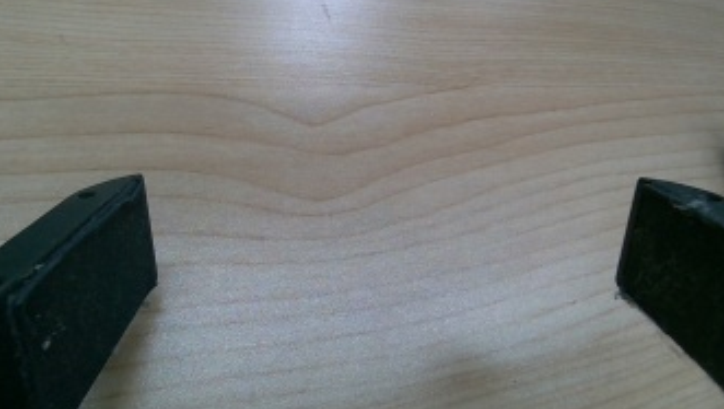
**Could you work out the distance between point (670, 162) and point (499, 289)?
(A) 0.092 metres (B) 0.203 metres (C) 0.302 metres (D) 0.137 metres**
(A)

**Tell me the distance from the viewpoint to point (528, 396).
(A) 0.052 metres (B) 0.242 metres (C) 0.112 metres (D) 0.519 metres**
(C)

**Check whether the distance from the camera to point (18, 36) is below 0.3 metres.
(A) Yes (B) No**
(A)

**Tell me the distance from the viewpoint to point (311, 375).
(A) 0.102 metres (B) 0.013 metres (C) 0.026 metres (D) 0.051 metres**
(A)

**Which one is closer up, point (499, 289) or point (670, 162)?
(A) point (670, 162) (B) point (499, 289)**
(B)

